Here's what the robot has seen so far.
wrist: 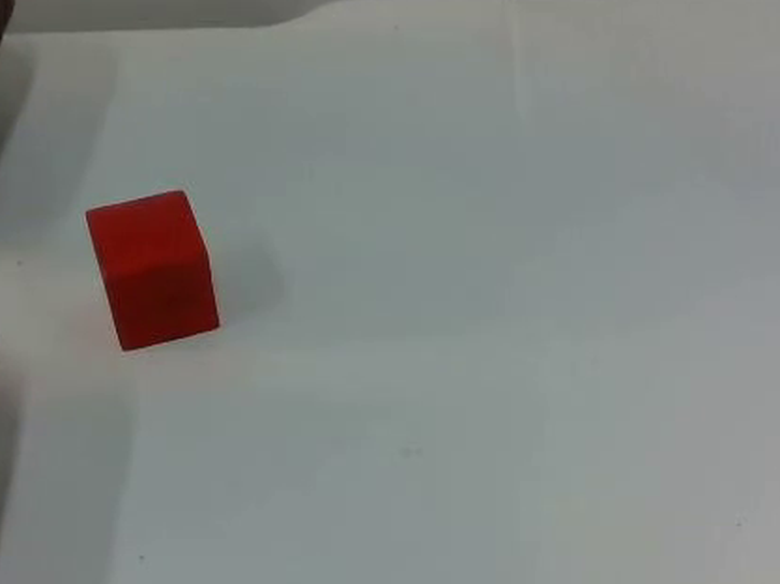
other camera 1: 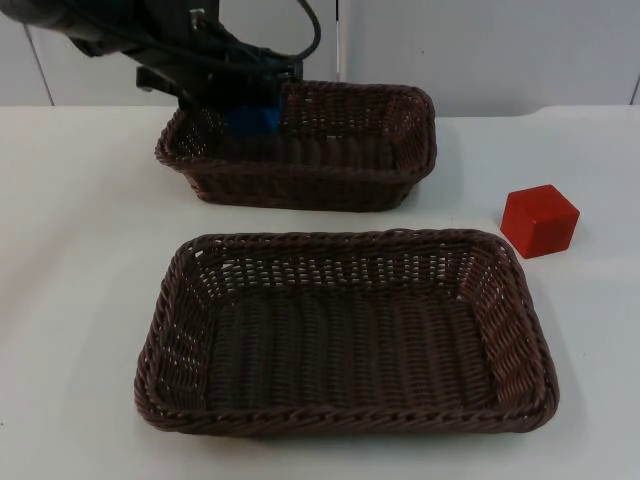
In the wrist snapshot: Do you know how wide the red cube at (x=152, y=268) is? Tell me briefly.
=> Best guess: 0.05 metres.
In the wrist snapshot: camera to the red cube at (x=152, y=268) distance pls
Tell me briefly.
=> 0.51 metres.
